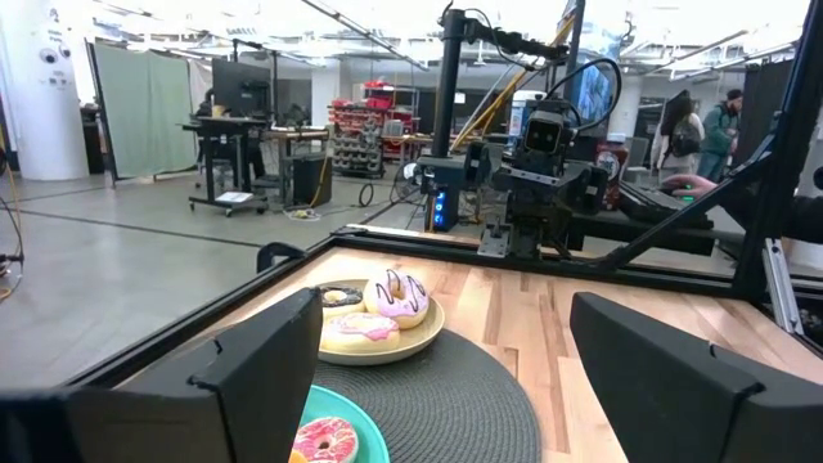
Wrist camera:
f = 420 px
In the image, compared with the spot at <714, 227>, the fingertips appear lower.
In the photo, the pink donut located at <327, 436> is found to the left of the gripper.
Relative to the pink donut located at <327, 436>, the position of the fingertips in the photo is higher.
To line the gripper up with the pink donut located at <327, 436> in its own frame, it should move 7 centimetres left and 17 centimetres down.
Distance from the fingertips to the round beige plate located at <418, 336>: 32 centimetres.
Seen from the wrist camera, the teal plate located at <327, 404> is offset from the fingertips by 8 centimetres left.
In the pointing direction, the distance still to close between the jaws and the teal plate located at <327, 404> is 16 centimetres.
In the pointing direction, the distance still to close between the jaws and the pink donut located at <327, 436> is 12 centimetres.
